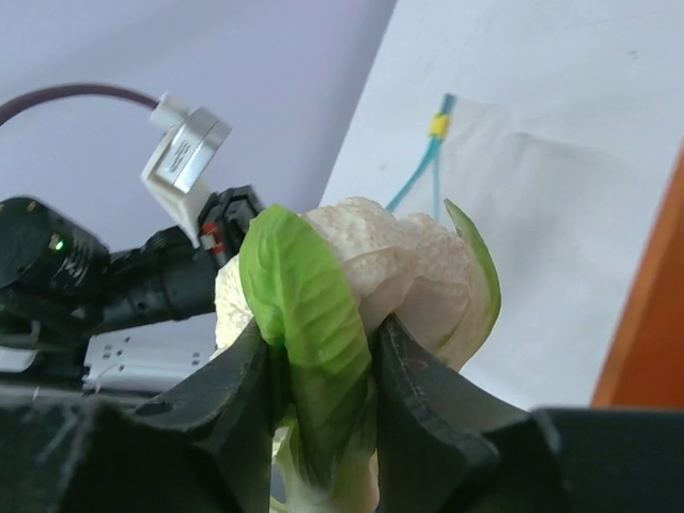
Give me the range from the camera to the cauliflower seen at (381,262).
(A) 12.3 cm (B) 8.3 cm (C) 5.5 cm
A
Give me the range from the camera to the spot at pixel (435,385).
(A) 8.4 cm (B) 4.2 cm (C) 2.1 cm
A
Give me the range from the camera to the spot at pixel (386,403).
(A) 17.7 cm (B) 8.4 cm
B
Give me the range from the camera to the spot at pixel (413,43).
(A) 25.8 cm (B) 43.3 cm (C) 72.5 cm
C
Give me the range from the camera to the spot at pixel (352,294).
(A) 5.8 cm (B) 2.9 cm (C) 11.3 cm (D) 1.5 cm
C
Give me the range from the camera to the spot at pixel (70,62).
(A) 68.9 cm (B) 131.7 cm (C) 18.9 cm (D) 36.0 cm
A
